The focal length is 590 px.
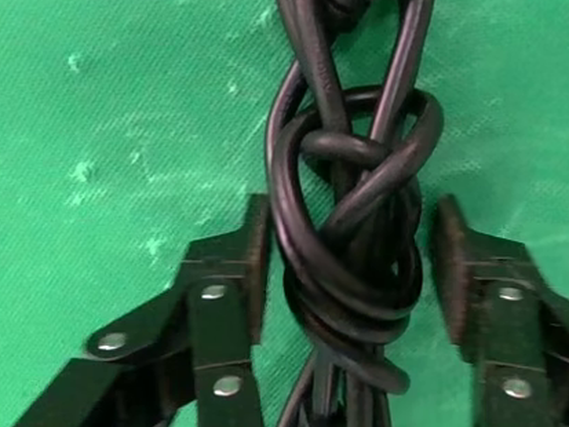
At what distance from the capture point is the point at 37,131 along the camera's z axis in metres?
0.177

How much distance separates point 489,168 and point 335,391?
76 millimetres

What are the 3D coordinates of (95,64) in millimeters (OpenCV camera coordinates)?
(-53, -42, 168)

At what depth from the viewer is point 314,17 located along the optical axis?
0.443 ft

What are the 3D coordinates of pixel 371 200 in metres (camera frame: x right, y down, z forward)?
(0.020, -0.003, 0.133)

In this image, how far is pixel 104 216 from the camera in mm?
185

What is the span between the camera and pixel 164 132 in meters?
0.173

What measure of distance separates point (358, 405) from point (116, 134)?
0.102 m

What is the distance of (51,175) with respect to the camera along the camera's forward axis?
0.182 metres

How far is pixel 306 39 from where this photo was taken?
0.136m

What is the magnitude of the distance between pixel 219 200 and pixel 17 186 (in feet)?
0.205

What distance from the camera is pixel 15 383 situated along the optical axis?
0.214 m

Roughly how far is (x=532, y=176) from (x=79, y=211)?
13.6 cm

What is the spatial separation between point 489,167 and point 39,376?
16.7 cm

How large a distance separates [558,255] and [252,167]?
0.310 ft

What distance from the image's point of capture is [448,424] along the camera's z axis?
0.194 meters

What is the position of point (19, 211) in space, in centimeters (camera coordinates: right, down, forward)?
(-8.2, -0.1, 18.7)

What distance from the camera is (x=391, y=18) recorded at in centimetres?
15.3
